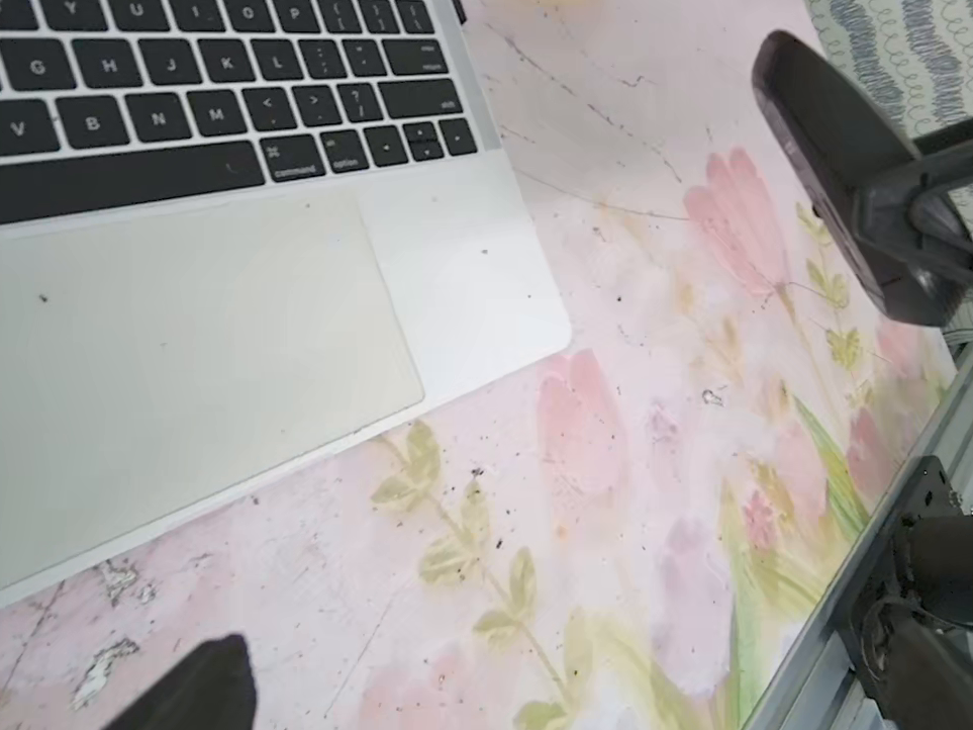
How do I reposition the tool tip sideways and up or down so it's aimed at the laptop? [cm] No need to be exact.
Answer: 15 cm left, then 1 cm up
